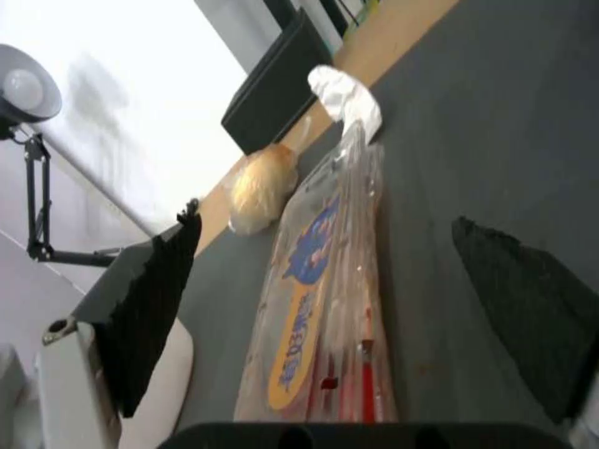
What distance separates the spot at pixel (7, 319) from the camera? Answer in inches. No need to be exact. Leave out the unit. 36
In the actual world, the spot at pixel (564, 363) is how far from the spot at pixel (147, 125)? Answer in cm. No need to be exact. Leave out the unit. 87
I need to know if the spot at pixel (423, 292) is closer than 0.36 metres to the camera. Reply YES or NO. YES
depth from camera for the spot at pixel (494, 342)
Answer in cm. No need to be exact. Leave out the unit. 14
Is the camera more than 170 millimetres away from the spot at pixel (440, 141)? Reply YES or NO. YES
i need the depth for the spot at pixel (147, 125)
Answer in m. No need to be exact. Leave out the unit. 0.78
